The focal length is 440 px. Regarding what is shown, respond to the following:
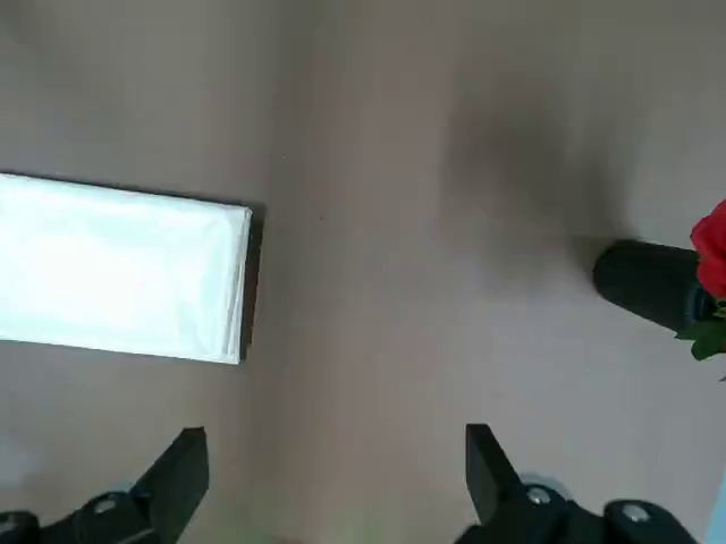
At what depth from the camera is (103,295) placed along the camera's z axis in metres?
0.636

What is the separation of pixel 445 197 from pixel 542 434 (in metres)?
0.406

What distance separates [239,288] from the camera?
24.69 inches

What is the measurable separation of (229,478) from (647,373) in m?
0.677

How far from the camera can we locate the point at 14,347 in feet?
2.155

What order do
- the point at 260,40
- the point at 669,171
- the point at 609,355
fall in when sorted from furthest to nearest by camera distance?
the point at 609,355 → the point at 669,171 → the point at 260,40

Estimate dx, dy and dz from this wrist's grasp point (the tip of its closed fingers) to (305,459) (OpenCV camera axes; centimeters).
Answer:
(-8.5, 24.0, 53.8)

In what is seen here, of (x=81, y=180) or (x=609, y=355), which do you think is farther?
(x=609, y=355)

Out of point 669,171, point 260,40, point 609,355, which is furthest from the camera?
point 609,355

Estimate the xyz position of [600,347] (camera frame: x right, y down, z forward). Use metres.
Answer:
(0.361, 0.112, 0.668)

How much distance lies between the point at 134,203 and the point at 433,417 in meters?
0.543

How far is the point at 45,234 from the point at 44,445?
0.336 meters

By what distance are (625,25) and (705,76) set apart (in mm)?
133

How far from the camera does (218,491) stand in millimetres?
701

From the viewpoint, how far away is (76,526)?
9.2cm

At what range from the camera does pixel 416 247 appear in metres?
0.637

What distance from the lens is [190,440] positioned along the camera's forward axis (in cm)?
13.2

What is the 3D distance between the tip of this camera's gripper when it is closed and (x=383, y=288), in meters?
0.494

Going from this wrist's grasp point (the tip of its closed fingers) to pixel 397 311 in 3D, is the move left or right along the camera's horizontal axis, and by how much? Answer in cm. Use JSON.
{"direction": "right", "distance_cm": 5.8}

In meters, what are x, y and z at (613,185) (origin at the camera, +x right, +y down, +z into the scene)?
(0.356, -0.127, 0.625)

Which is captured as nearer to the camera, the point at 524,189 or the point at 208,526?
the point at 524,189

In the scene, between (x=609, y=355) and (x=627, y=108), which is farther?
(x=609, y=355)

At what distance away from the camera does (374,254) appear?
2.095 feet

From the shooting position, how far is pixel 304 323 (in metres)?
0.656

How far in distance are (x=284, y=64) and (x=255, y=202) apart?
0.626ft

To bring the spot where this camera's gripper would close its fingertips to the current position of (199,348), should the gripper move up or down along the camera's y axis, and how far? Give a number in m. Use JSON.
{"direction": "down", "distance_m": 0.056}

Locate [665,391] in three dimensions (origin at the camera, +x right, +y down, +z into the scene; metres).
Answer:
(0.471, 0.184, 0.682)
